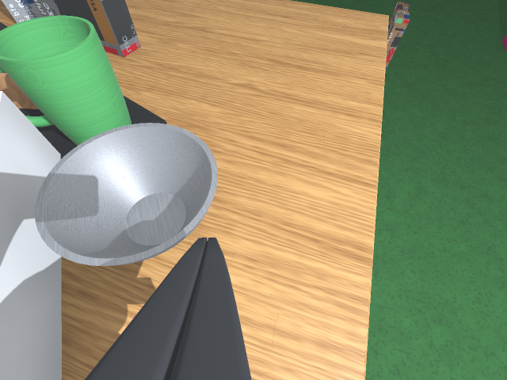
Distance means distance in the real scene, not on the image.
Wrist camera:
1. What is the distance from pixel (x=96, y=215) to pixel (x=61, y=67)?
11.1 cm
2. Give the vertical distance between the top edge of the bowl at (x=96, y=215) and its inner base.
5.1 cm
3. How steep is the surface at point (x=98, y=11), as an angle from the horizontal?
90 degrees
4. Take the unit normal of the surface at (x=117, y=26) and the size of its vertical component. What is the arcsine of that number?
0 degrees
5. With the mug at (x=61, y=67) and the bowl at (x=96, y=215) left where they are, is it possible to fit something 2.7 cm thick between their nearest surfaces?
yes
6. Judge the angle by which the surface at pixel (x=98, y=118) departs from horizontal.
85 degrees
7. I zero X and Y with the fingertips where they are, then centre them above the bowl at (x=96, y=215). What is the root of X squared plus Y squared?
7.9 cm
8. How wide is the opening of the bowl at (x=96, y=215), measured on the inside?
10.4 cm
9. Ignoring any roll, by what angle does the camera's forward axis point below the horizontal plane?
56 degrees
